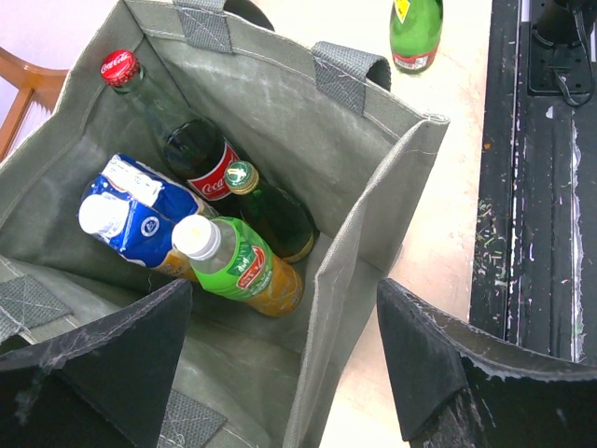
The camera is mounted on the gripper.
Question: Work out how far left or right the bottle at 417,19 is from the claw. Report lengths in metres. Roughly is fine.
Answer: About 0.15 metres to the right, I think.

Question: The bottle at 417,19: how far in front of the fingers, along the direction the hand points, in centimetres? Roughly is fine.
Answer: Roughly 41 centimetres.

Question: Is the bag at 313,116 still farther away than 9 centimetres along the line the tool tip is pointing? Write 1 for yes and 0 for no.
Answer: 1

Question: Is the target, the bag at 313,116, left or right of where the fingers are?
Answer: From what I can see, right.

